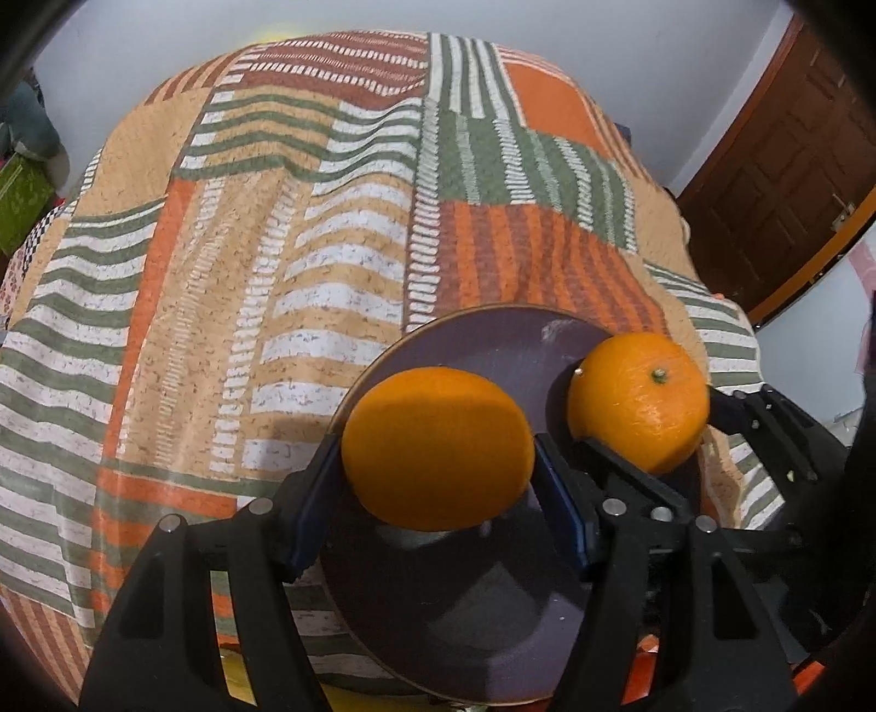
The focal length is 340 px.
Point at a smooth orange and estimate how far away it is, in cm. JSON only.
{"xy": [436, 446], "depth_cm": 8.8}
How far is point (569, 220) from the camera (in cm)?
22.7
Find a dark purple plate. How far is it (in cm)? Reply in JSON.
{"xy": [470, 614], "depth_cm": 11.1}
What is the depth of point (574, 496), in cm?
7.8
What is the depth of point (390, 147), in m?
0.203
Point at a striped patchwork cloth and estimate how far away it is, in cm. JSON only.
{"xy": [302, 201], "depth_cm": 19.2}
